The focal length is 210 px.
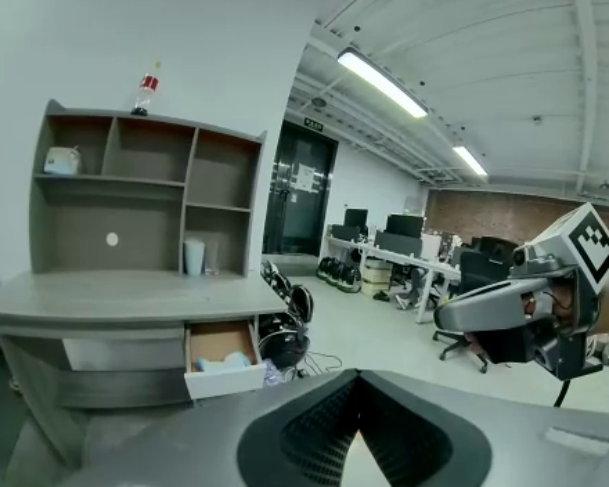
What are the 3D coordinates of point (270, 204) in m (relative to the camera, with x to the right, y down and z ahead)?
(-0.605, -0.697, 3.794)

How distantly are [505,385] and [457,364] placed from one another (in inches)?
17.87

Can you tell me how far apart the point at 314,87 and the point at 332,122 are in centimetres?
116.3

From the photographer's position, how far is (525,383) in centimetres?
86.8

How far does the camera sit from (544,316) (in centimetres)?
9.5

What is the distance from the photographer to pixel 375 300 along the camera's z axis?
2.844m

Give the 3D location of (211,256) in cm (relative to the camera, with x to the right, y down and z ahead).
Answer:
(-38.7, 4.8, 86.8)

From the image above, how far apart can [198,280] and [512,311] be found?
0.883m

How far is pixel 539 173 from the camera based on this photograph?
243.7cm

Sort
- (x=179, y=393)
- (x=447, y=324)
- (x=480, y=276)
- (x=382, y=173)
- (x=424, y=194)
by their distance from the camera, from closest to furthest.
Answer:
(x=447, y=324) < (x=179, y=393) < (x=480, y=276) < (x=382, y=173) < (x=424, y=194)

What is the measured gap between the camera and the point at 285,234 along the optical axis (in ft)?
13.044

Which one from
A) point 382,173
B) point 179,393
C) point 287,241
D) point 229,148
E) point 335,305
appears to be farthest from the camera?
point 382,173

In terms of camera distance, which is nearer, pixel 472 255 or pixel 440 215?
pixel 472 255

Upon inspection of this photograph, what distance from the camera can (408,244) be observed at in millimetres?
2412

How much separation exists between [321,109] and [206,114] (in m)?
3.204

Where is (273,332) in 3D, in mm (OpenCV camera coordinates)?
(-189, 494, 1130)

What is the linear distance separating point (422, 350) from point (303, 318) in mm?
1143

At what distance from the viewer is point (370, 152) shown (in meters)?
4.389

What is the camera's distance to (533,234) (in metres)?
2.721

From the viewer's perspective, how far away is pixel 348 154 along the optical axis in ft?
13.871

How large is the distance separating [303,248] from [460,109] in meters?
3.486

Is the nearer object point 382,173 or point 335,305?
point 335,305

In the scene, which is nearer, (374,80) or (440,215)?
(374,80)
